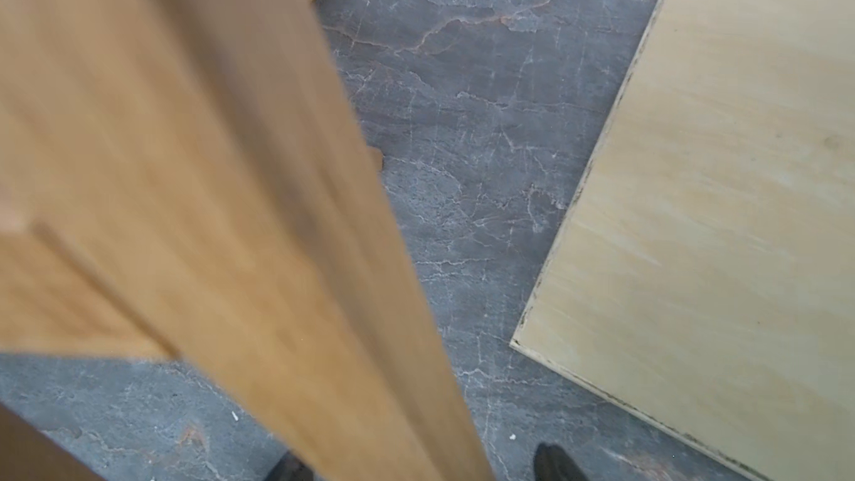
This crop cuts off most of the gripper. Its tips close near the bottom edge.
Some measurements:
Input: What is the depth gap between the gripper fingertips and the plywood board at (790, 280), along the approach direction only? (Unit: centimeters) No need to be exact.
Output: 12 cm in the pointing direction.
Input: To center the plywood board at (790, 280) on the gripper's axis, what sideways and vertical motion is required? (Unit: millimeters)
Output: Move the gripper 184 mm right and 30 mm down.
